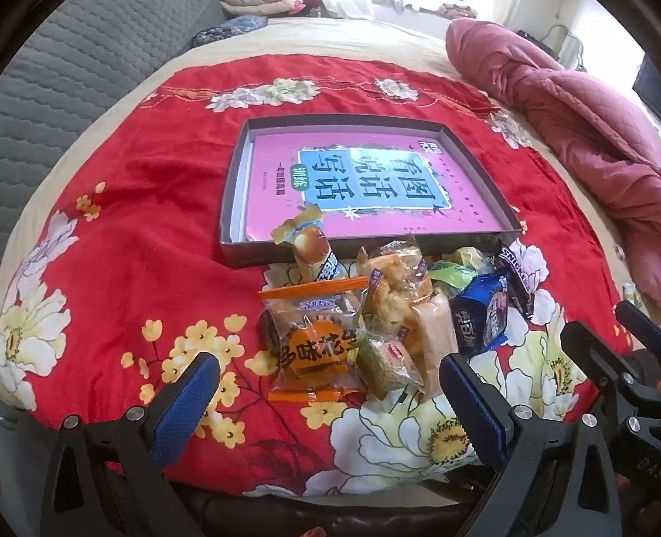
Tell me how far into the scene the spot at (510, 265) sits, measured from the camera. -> 207 mm
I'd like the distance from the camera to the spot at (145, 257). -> 205 mm
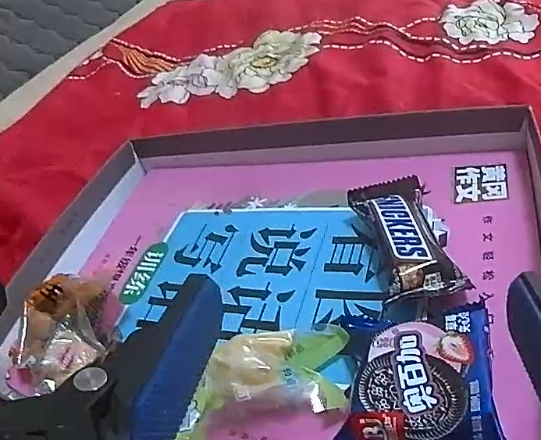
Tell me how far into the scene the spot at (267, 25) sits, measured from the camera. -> 531 mm
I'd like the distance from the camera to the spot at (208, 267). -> 277 mm
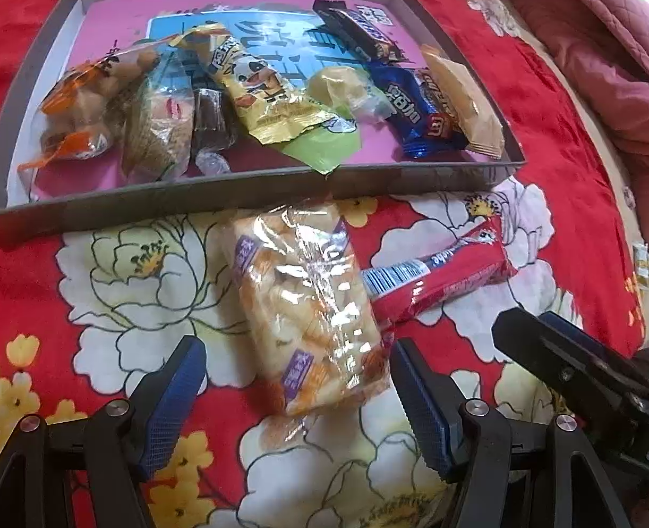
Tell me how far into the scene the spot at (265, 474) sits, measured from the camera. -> 111 mm
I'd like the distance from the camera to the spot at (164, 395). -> 77 mm
